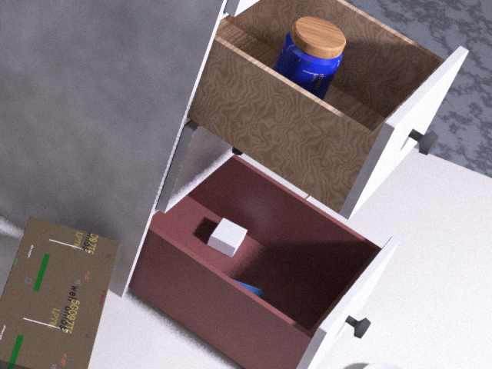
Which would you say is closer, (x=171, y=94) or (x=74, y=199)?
(x=171, y=94)

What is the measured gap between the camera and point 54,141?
1.277 meters

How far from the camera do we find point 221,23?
133.0 centimetres

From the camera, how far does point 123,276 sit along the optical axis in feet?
4.349

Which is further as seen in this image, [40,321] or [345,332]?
[345,332]

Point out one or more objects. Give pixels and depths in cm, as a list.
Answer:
- jar (311,54): 115.5 cm

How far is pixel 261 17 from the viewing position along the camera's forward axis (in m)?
1.309

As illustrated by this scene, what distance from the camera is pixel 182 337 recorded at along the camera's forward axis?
1.328m

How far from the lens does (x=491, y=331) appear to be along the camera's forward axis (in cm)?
150.8

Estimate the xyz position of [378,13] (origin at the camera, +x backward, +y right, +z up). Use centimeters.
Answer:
(-399.1, 49.1, 63.3)

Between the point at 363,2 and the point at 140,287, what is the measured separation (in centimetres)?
285.0

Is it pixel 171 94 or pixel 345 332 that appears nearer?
pixel 171 94

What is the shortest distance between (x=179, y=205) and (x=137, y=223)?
0.220 meters

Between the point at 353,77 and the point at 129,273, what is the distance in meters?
0.360

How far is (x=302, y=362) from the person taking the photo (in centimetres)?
125.6

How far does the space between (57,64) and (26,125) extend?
10.9 centimetres

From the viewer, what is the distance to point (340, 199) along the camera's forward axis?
112.1 centimetres

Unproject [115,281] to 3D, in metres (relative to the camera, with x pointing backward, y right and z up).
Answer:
(-1.337, -0.162, -0.121)
